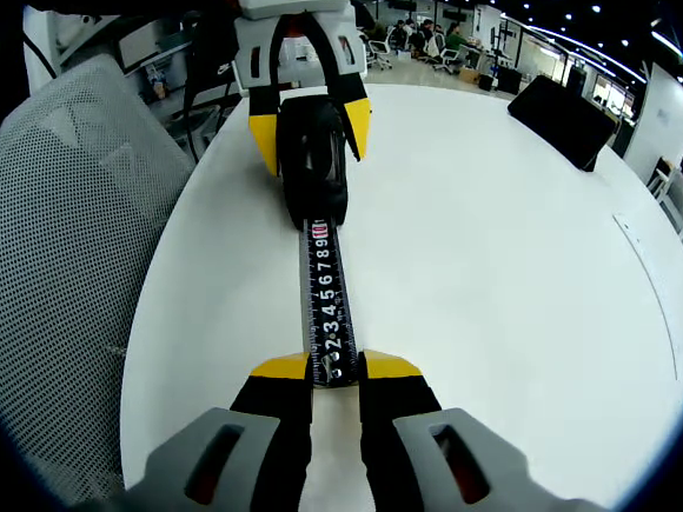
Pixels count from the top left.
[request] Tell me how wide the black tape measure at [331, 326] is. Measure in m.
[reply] 0.022 metres.
